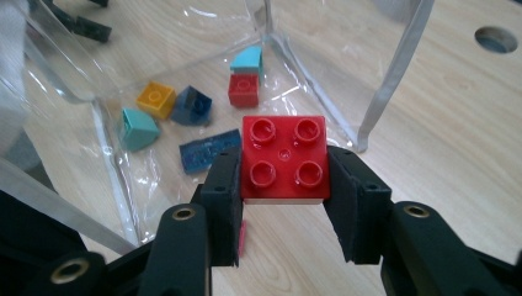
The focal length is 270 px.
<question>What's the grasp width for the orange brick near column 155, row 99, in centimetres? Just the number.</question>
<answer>3.7</answer>
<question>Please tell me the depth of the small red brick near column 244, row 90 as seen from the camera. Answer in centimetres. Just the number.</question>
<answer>29.2</answer>
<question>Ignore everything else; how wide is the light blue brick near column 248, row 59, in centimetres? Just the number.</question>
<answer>3.2</answer>
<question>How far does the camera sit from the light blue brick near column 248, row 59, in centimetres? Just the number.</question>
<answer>29.7</answer>
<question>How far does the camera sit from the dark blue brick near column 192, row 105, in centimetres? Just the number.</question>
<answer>28.6</answer>
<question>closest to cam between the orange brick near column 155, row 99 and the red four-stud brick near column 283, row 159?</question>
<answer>red four-stud brick</answer>
